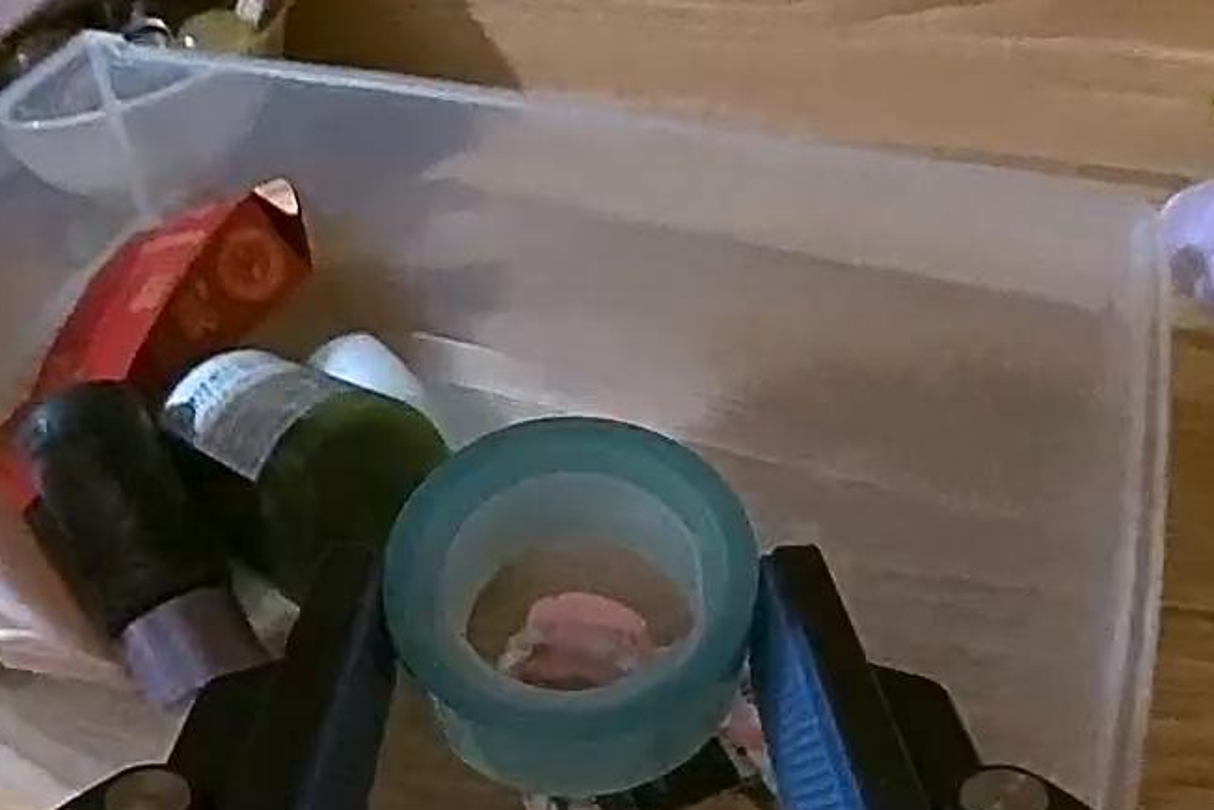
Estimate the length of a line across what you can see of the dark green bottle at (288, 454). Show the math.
Actual size ≈ 3.6 cm
Edges: (223, 533), (347, 384)
Size in pixels = √((347 - 223)² + (533 - 384)²) = 194 px
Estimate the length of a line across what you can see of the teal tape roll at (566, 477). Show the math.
Actual size ≈ 4.0 cm
Edges: (546, 792), (588, 420)
Size in pixels = √((588 - 546)² + (792 - 420)²) = 374 px
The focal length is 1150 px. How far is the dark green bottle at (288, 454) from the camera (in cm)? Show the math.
Distance from the camera = focal length · actual size / size in pixels = 1150 · 3.6 / 194 = 21.3 cm
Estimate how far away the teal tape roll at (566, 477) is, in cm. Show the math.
Distance from the camera = focal length · actual size / size in pixels = 1150 · 4.0 / 374 = 12.3 cm
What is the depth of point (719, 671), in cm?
10.5
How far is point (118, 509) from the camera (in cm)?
19.0
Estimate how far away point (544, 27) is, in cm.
35.3
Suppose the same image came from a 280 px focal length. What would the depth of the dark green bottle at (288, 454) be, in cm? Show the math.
Distance from the camera = focal length · actual size / size in pixels = 280 · 3.6 / 194 = 5.2 cm
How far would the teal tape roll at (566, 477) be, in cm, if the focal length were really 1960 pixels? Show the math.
Distance from the camera = focal length · actual size / size in pixels = 1960 · 4.0 / 374 = 21.0 cm
